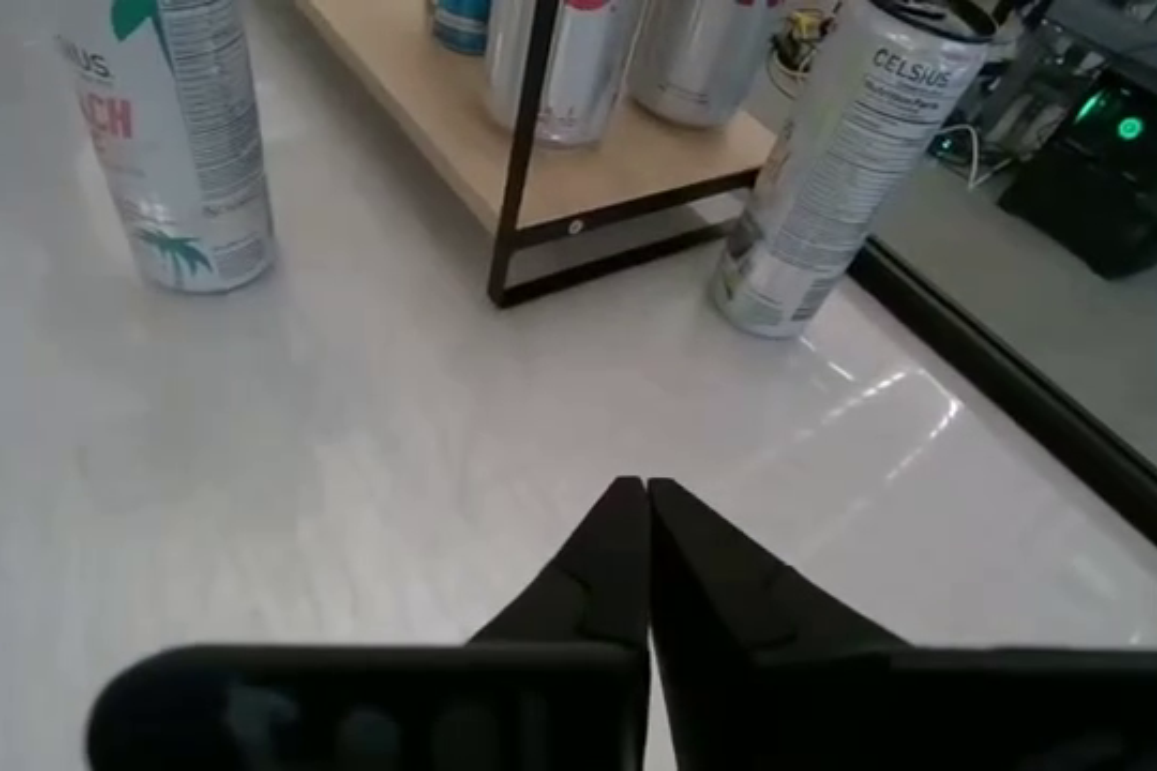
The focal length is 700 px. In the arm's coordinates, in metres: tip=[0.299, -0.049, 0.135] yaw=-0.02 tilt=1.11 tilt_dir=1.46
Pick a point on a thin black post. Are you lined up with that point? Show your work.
Thin black post: at (521, 125)
Going straight down, the gripper lands at: (528, 761)
Offset right in the picture ≈ -0.026 m
Offset up in the picture ≈ 0.193 m
Picture right, in the arm's axes = (cos(yaw), sin(yaw)) = (cos(-0.02), sin(-0.02)) = (1.000, -0.020)
Picture up, in the arm's axes = (-sin(yaw), cos(yaw)) = (0.020, 1.000)
Move = offset right · picture right + offset up · picture up = -0.026 · (1.000, -0.020) + 0.193 · (0.020, 1.000) = (-0.022, 0.194) m
Target = tip + move = (0.299, -0.049) + (-0.022, 0.194) = (0.277, 0.145) m
Length of the move = √((-0.022)² + 0.194²) = 0.195 m
Lined up (within 0.02 m)? 0.195 ≥ 0.02, so no
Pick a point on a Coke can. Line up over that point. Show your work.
Coke can: at (579, 93)
Going straight down, the gripper lands at: (528, 761)
Offset right in the picture ≈ -0.001 m
Offset up in the picture ≈ 0.259 m
Picture right, in the arm's axes = (cos(yaw), sin(yaw)) = (cos(-0.02), sin(-0.02)) = (1.000, -0.020)
Picture up, in the arm's axes = (-sin(yaw), cos(yaw)) = (0.020, 1.000)
Move = offset right · picture right + offset up · picture up = -0.001 · (1.000, -0.020) + 0.259 · (0.020, 1.000) = (0.004, 0.259) m
Target = tip + move = (0.299, -0.049) + (0.004, 0.259) = (0.303, 0.210) m
Length of the move = √(0.004² + 0.259²) = 0.259 m
Lined up to begin with (within 0.02 m)? 0.259 ≥ 0.02, so no
